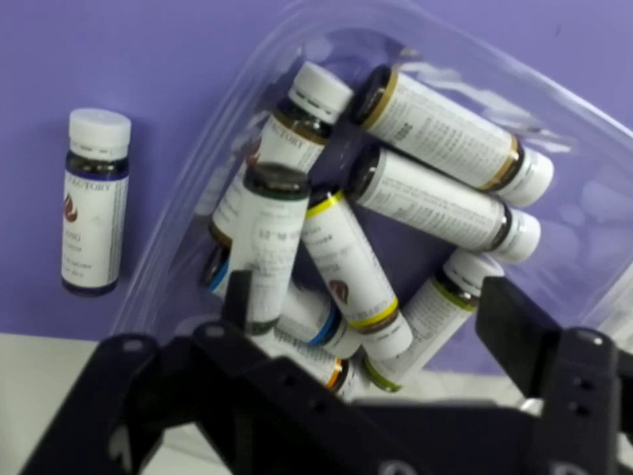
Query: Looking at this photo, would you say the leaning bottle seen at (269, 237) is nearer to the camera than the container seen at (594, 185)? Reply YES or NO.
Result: YES
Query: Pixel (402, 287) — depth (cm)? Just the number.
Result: 23.2
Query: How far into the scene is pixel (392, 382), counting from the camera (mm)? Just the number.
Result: 233
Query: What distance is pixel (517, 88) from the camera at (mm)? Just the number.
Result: 196
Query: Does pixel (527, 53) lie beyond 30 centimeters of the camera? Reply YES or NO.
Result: NO
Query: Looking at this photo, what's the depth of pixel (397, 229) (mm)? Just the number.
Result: 219
